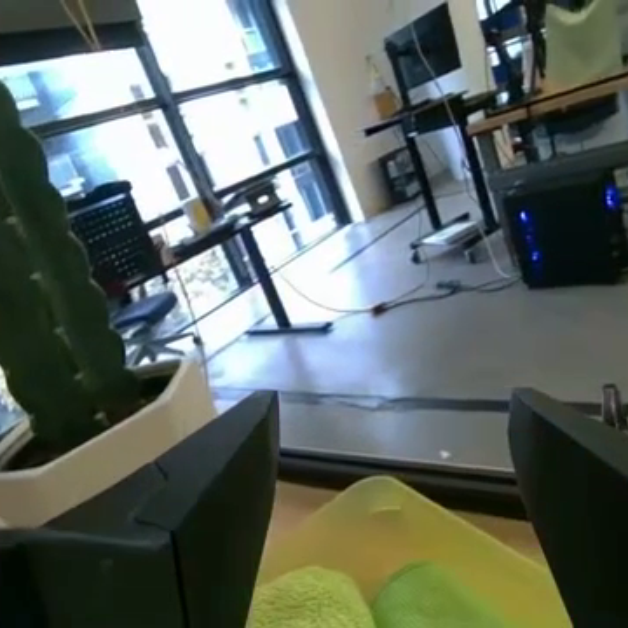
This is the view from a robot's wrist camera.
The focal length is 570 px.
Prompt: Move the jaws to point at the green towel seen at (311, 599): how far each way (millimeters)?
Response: left 23, then down 150

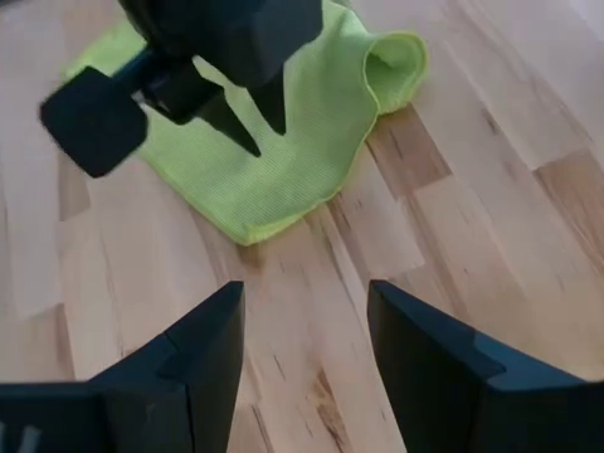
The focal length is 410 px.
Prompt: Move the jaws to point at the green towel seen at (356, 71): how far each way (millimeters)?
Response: right 50, then up 59

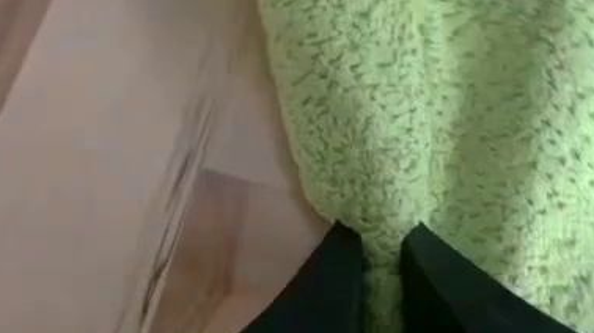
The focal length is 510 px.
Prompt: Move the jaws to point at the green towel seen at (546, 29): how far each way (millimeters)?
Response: right 41, then up 42

